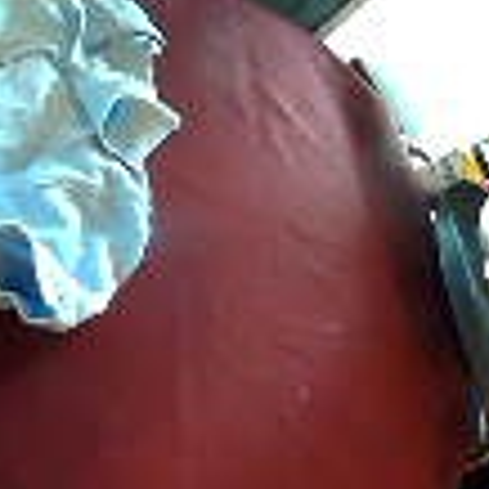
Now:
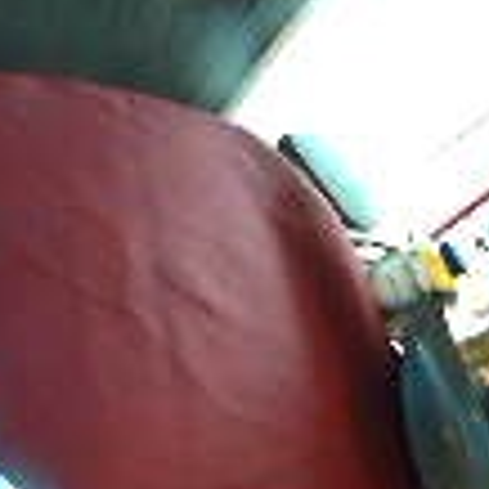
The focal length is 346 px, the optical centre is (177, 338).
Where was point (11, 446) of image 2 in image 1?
[170, 86]
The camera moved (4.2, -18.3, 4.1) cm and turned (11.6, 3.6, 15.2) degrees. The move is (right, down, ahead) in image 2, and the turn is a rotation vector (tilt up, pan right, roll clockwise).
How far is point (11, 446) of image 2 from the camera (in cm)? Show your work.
Same point in image 1: (170, 86)
Lens distortion: too large to triangulate
Depth by eye ≈ 18.9 cm
